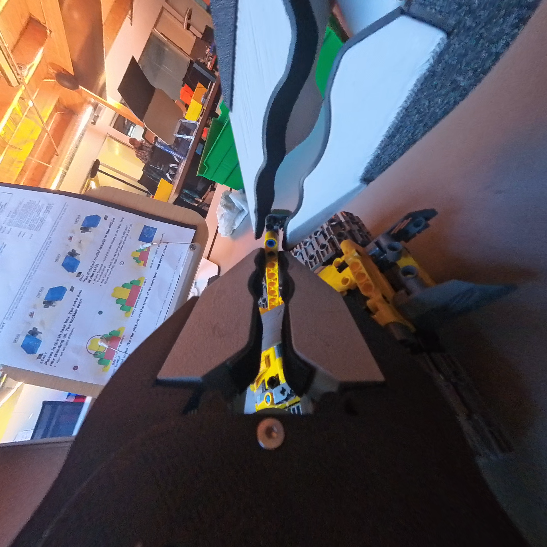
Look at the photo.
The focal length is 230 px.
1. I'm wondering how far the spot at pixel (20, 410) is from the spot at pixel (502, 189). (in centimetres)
601.8cm
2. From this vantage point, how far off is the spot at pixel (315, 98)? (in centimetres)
12.1cm
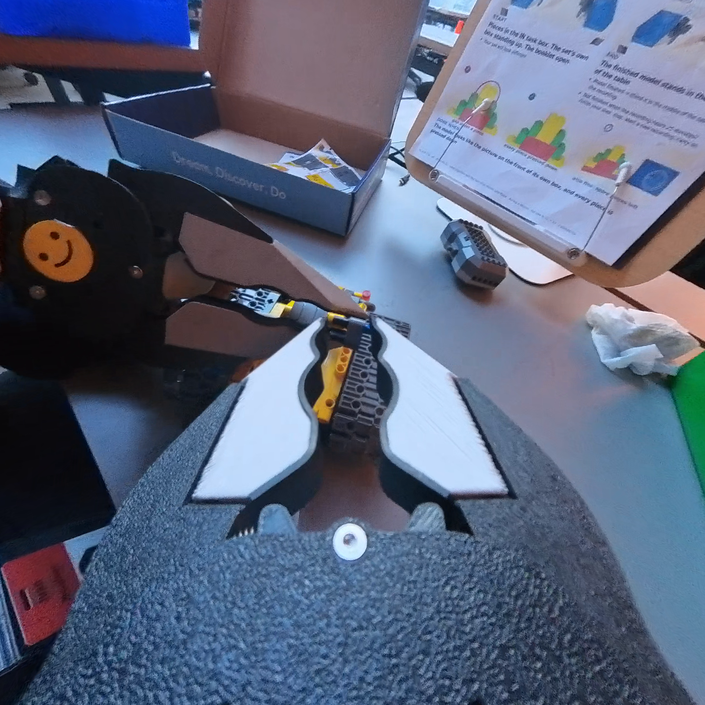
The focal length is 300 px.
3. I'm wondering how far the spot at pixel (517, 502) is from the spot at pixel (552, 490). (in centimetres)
0.9cm
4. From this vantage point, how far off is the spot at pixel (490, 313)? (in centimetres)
35.0cm
